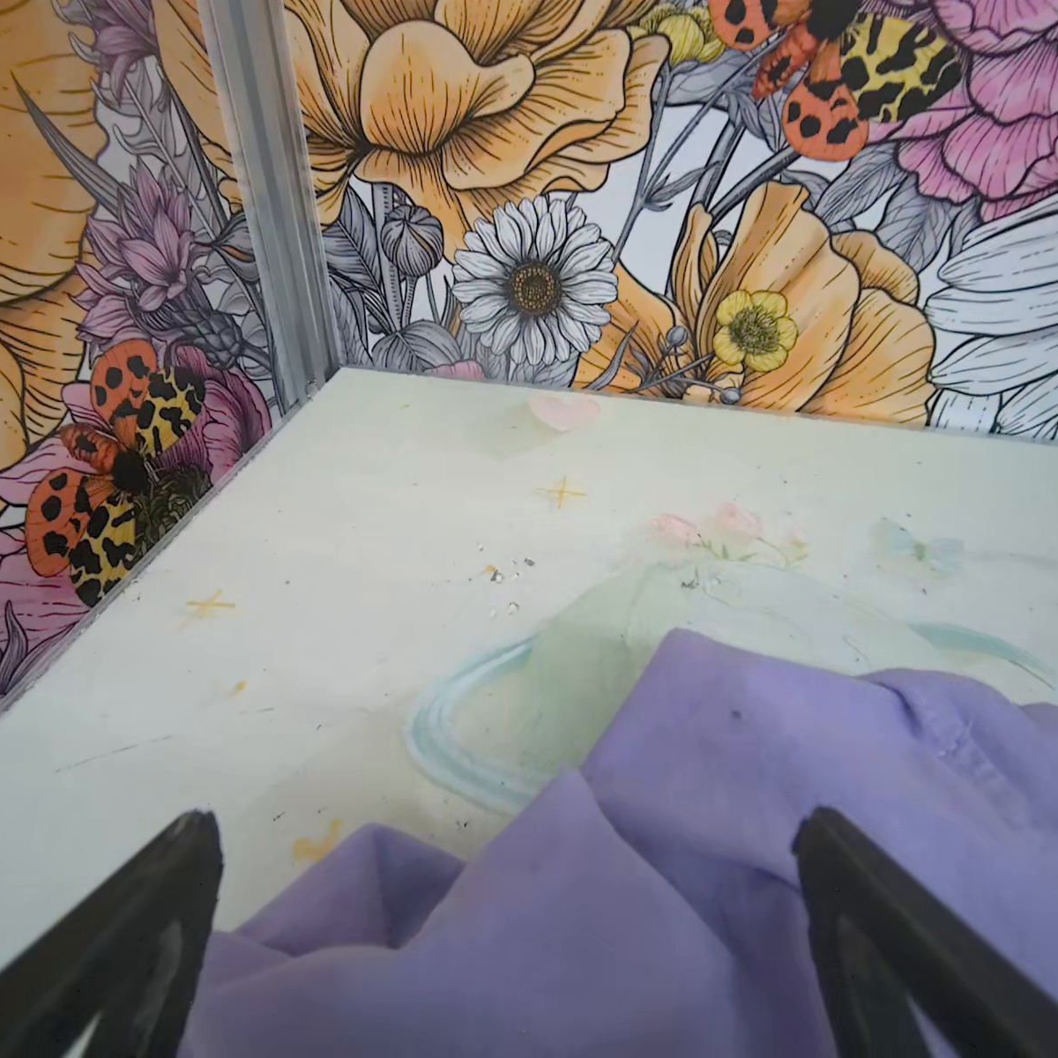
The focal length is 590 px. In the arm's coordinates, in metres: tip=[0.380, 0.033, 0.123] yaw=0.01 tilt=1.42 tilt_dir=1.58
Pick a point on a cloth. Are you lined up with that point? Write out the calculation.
Cloth: pixel (616, 935)
Where the gripper would land if lowered straight down: (505, 937)
Error right in the image ≈ 0.022 m
Error up in the image ≈ 0.002 m
Image right, in the arm's axes = (cos(yaw), sin(yaw)) = (cos(0.01), sin(0.01)) = (1.000, 0.010)
Image up, in the arm's axes = (-sin(yaw), cos(yaw)) = (-0.010, 1.000)
Move = error right × image right + error up × image up = 0.022 × (1.000, 0.010) + 0.002 × (-0.010, 1.000) = (0.022, 0.002) m
New position = tip + move = (0.380, 0.033) + (0.022, 0.002) = (0.402, 0.035) m
Length of the move = √(0.022² + 0.002²) = 0.022 m
Lined up (within 0.02 m)? 0.022 ≥ 0.02, so no
